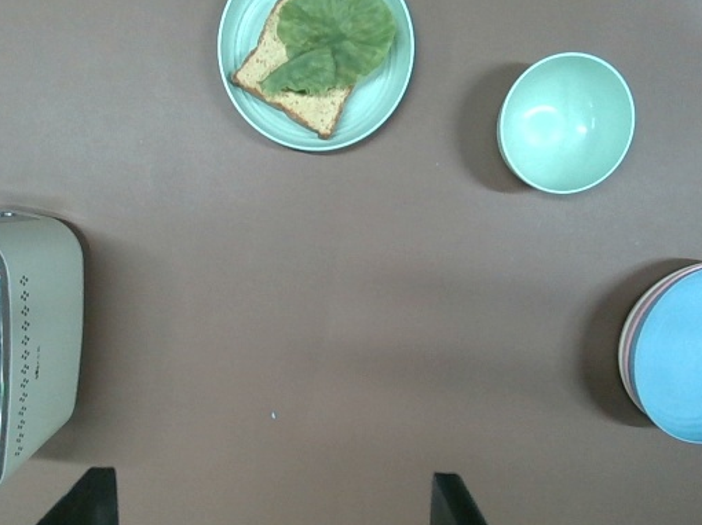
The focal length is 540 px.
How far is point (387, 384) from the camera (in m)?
0.621
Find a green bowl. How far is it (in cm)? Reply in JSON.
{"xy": [566, 125], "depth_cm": 56.0}
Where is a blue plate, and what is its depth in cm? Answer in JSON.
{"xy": [376, 98], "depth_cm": 55.8}
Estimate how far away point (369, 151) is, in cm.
57.5
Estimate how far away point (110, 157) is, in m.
0.573
